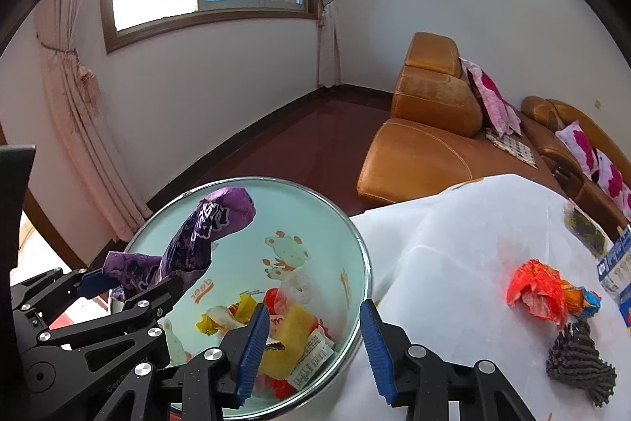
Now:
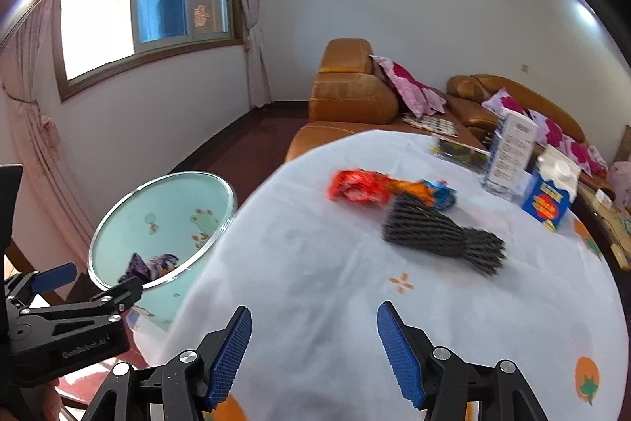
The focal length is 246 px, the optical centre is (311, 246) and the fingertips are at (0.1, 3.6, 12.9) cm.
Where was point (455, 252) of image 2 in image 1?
[589, 386]
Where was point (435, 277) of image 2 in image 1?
[567, 413]
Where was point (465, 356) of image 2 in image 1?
out of view
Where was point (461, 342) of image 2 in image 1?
out of view
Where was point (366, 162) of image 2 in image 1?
[523, 234]
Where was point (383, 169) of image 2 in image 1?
[539, 249]
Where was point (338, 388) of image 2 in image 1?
out of view
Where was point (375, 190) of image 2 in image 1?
[559, 308]
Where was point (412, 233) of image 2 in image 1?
[576, 375]
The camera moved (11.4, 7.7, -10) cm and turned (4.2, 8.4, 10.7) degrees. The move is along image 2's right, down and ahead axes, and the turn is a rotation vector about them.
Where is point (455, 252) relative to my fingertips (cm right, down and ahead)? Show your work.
In image 1: (589, 386)
Lens distortion: too large to triangulate
Depth ≈ 19.7 cm
Right of the camera ≈ 13.2 cm
Down from the camera ≈ 0.6 cm
From the fingertips = (right, down, depth) - fingertips = (13.2, 0.6, 19.7) - (0.1, 3.6, 12.9) = (13.1, -3.0, 6.8) cm
Between the fingers? no
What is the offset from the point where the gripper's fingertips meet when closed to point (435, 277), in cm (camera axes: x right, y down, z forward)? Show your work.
In image 1: (567, 413)
Lens distortion: too large to triangulate
Depth ≈ 19.4 cm
Right of the camera ≈ 10.8 cm
Down from the camera ≈ 2.7 cm
From the fingertips = (right, down, depth) - fingertips = (10.8, 2.7, 19.4) - (0.1, 3.6, 12.9) = (10.7, -0.9, 6.5) cm
Between the fingers? no
